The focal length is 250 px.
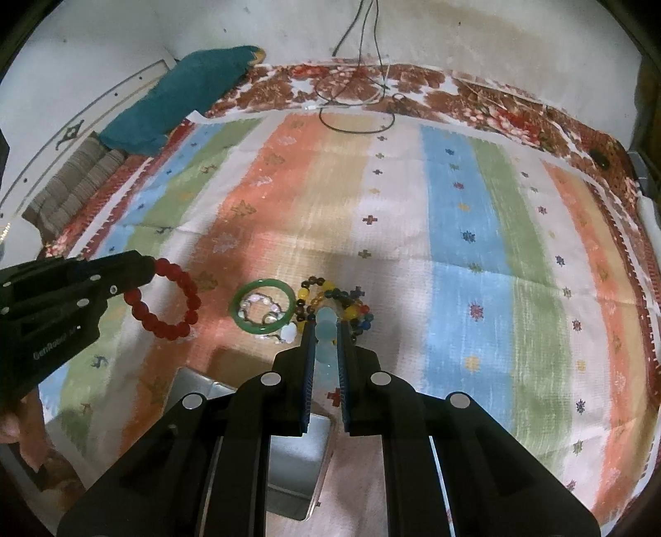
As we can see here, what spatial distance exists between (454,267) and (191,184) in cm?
47.4

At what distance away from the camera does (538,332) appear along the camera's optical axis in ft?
0.763

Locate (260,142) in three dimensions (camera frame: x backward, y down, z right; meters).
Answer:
(-0.477, -0.270, -0.147)

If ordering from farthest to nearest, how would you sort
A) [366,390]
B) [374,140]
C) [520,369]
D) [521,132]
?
1. [521,132]
2. [374,140]
3. [520,369]
4. [366,390]

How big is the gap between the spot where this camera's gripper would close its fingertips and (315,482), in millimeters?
114

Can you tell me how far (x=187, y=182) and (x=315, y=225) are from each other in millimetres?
303

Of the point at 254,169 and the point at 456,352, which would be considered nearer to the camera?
the point at 456,352

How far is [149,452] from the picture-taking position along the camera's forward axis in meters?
0.042

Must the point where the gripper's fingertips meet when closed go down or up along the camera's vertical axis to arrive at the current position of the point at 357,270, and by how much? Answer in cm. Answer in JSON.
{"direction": "up", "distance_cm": 3.6}

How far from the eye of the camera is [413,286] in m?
0.279

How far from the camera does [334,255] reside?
0.314 m

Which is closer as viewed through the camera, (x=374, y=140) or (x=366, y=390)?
(x=366, y=390)

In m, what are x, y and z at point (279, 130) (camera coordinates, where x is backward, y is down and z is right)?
(-0.498, -0.311, -0.111)

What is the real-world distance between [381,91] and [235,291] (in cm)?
66.5

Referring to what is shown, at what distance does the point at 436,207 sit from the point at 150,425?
0.475 meters

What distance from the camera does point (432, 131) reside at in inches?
18.83

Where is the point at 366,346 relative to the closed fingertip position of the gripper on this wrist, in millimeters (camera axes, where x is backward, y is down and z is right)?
(-119, 41, 36)

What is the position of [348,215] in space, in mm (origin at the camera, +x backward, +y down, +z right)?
(-348, -76, 26)

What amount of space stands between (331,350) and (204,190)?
15.81 inches

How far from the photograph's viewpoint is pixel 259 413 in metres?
0.063

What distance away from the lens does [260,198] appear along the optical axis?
1.243ft

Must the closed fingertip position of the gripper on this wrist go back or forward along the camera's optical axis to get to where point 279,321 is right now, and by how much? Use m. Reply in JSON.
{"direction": "forward", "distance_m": 0.140}

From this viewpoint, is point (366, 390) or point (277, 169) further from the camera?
point (277, 169)

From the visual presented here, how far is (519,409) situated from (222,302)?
367mm

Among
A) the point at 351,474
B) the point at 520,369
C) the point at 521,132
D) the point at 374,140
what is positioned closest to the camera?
the point at 351,474

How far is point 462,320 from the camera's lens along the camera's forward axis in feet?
0.826

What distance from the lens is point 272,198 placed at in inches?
14.79
